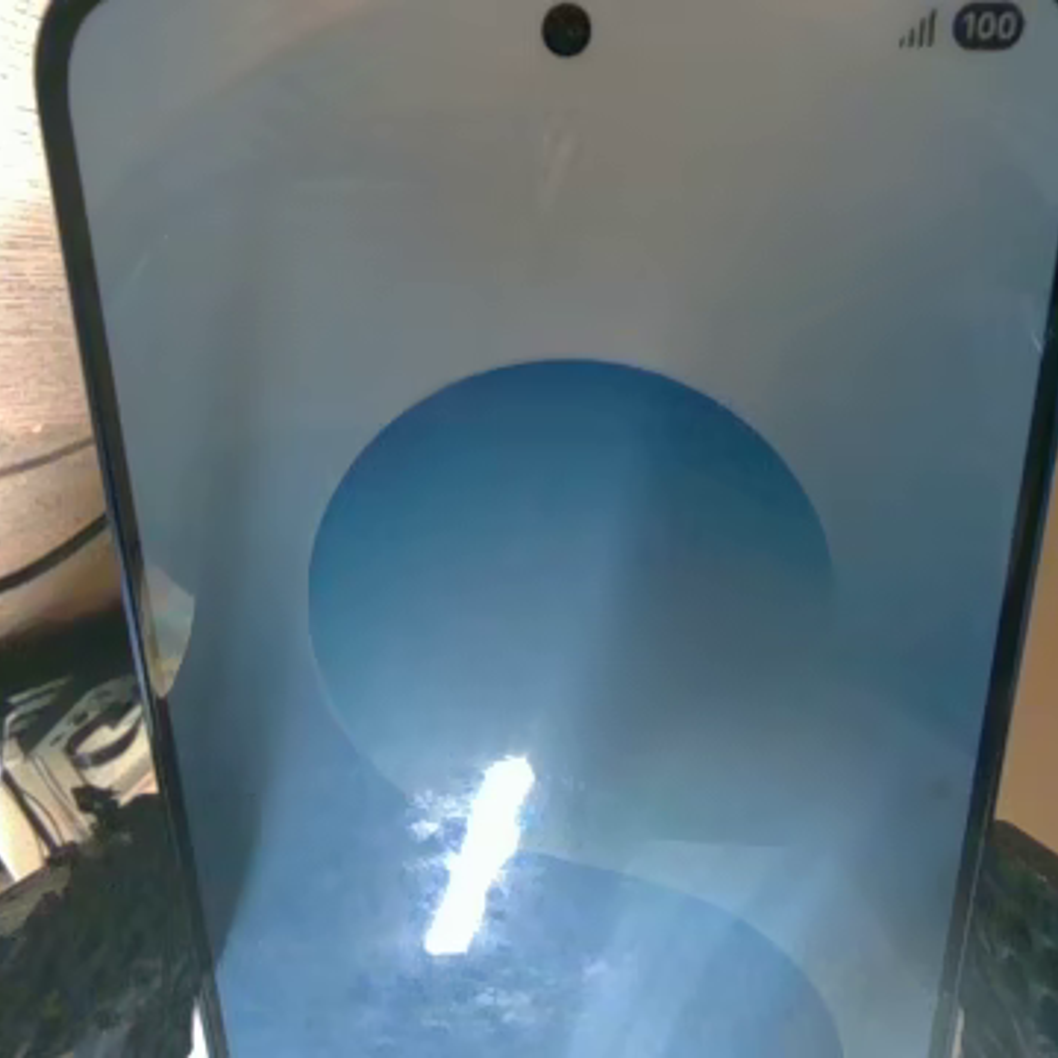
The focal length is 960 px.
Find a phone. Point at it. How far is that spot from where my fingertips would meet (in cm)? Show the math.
Where the fingertips would meet: at (582, 869), depth ≈ 9.5 cm
Phone: at (574, 289), depth ≈ 7.3 cm
Forward = object depth - fingertip depth = 7.3 - 9.5 = -2.2 cm
Right of the fingertips ≈ 0.0 cm
Down from the fingertips ≈ -5.2 cm
Straight-line distance = √(forward² + right² + down²) = √((-2.2)² + 0.0² + (-5.2)²) = 5.6 cm
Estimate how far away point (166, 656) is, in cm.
8.3
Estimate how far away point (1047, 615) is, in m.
0.81
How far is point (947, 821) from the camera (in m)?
0.09
